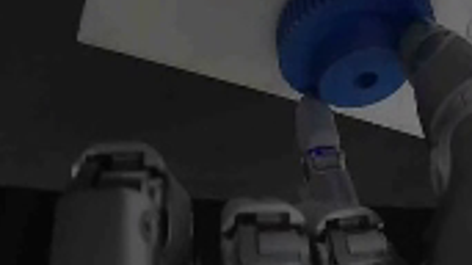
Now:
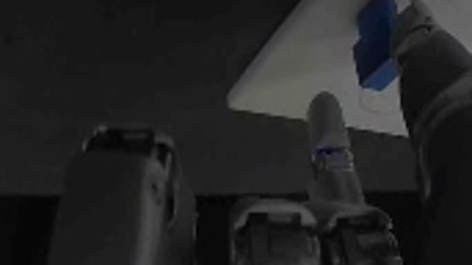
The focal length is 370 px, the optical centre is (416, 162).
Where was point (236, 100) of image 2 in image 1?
[95, 30]
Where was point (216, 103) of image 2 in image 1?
[78, 40]
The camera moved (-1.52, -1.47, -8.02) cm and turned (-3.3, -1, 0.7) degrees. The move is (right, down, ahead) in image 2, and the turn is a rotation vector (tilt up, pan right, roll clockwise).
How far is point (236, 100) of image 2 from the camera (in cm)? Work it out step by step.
In image 1: (95, 30)
Lens distortion: too large to triangulate
Estimated depth: about 17.3 cm
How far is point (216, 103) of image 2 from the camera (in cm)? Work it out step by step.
In image 1: (78, 40)
Lens distortion: too large to triangulate
Estimated depth: about 17.8 cm
